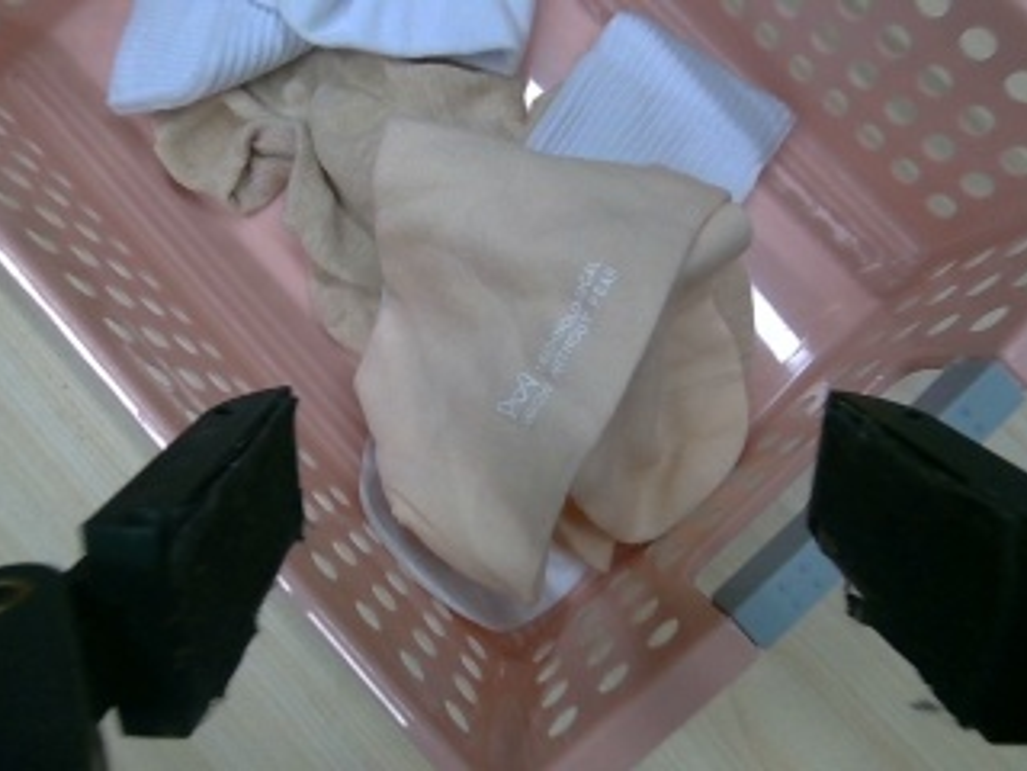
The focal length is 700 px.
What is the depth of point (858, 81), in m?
0.202
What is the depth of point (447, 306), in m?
0.180
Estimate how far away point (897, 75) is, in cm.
19.0
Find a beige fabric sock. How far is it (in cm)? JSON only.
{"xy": [537, 248], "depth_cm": 16.6}
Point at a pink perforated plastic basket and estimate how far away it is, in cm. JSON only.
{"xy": [964, 216], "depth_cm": 20.5}
